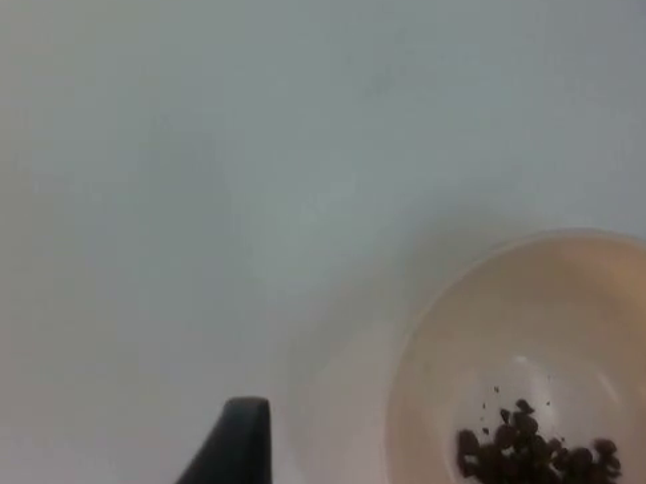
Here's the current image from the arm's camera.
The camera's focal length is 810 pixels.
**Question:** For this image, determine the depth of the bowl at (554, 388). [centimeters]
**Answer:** 34.4cm

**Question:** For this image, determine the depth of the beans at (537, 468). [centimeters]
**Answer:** 33.5cm

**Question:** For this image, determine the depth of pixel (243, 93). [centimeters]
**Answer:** 36.3cm

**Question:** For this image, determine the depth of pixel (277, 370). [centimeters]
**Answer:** 33.8cm

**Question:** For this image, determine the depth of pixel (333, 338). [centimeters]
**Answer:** 34.3cm

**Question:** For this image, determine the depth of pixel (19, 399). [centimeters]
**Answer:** 32.4cm

